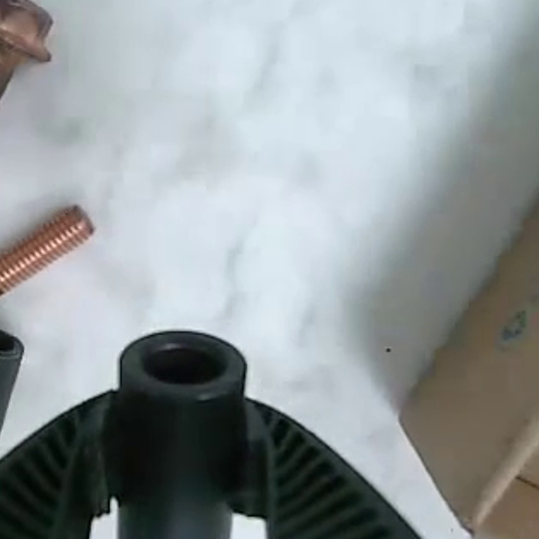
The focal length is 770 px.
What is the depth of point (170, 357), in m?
0.130
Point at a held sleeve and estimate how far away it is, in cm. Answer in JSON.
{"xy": [179, 472], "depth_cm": 11.9}
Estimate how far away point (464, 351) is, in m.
0.188
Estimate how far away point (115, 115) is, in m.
0.181
